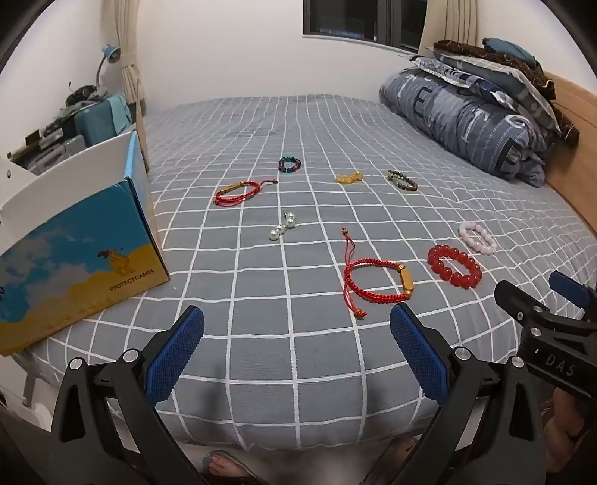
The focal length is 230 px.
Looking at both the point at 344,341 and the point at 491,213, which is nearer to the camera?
the point at 344,341

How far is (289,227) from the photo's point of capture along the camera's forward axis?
0.910ft

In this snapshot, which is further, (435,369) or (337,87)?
(337,87)

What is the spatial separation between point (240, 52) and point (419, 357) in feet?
4.595

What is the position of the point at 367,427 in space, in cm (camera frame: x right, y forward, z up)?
(5.0, 11.8, -12.9)

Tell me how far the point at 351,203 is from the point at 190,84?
4.178 feet

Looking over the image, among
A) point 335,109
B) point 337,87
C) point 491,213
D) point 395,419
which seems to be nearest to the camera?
point 395,419

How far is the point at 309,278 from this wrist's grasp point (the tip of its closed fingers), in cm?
8.2

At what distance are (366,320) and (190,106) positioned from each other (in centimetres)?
131.4

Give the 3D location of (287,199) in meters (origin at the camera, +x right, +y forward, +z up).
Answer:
(-0.014, 0.318, 0.064)

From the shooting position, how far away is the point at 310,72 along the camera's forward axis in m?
0.996

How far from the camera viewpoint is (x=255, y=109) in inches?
36.82

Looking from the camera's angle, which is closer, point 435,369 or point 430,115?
point 435,369

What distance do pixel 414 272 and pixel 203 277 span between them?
21.6cm

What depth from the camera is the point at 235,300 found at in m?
0.192

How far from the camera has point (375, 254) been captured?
0.784 feet

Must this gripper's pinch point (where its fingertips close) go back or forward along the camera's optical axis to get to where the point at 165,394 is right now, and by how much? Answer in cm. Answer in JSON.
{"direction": "back", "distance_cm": 7.1}

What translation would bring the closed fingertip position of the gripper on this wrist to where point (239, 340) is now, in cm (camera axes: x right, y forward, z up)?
(-4.4, 3.2, -3.9)

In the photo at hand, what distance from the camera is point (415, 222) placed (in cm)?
29.2

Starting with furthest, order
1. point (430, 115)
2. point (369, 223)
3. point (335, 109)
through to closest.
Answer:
point (335, 109), point (430, 115), point (369, 223)

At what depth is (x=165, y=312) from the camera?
177 mm

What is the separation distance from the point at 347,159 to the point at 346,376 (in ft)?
1.464

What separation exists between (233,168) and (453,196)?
1.441ft

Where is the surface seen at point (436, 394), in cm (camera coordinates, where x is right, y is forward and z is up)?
(4.8, 5.5, -5.1)

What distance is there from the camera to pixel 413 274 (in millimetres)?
215

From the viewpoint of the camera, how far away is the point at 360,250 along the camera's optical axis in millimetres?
244

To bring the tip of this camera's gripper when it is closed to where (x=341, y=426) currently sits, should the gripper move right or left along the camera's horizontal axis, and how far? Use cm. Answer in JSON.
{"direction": "right", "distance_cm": 3.2}
